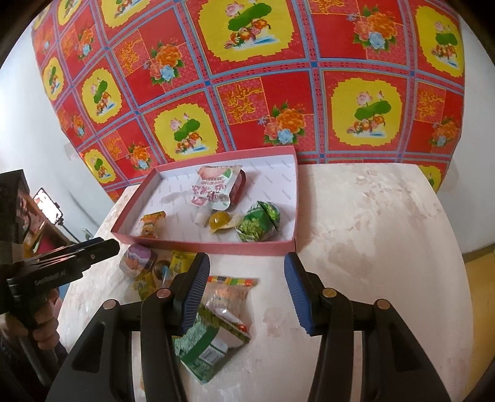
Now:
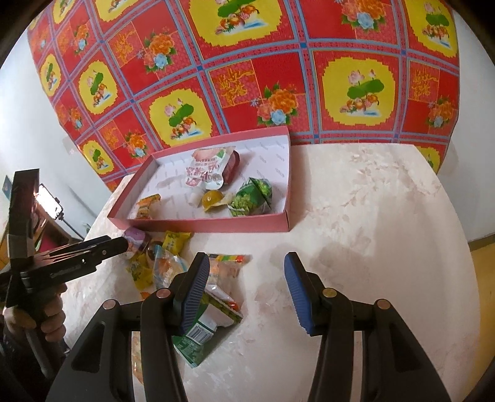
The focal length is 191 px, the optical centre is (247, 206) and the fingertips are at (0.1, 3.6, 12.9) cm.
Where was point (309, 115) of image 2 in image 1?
[316, 135]
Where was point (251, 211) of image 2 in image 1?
[261, 238]
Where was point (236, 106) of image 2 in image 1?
[243, 124]
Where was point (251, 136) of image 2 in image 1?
[257, 154]
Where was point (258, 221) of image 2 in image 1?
[267, 247]
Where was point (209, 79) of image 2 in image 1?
[217, 95]
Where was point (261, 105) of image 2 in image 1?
[269, 124]
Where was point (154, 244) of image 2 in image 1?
[161, 264]
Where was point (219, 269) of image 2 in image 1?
[229, 293]
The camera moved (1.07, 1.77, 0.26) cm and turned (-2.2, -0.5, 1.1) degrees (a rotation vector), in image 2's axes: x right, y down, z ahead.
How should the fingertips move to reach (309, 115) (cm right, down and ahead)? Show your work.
Match in image 1: (316, 135)
Lens distortion: too large to triangulate
Depth: about 25.1 cm
Right of the camera: about 9.3 cm
Down from the camera: about -13.6 cm
Offset = (right, down, depth) - fingertips = (9.3, -13.6, 25.1) - (0.1, 3.6, 12.9) = (9.2, -17.2, 12.2) cm
Would the fingertips close on that exact spot? no
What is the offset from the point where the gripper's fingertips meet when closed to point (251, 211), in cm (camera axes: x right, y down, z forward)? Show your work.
Match in image 1: (261, 238)
Lens distortion: small
Corrected for the turn = (261, 238) rotated by (2.2, 0.5, -1.1) degrees = (263, 230)
Shift in y = 230 - 211 = 19 px
Pixels from centre = 230 - 206 = 24 px
Depth = (focal length * move down - pixels from centre * move ahead) / shift = (191 * 1.77 - 24 * 0.26) / 19 = (338.07 - 6.24) / 19 = 331.83 / 19 = 17.5 cm
Right of the camera = (x - centre x) * depth / focal length = (251 - 247) * 17.5 / 191 = 0.4 cm
Down from the camera = (y - centre y) * depth / focal length = (211 - 206) * 17.5 / 191 = 0.5 cm
Offset = (right, down, depth) - fingertips = (0.4, 0.5, 17.5) - (0.1, 3.6, 12.9) = (0.3, -3.1, 4.6) cm
Would the fingertips close on that exact spot? no
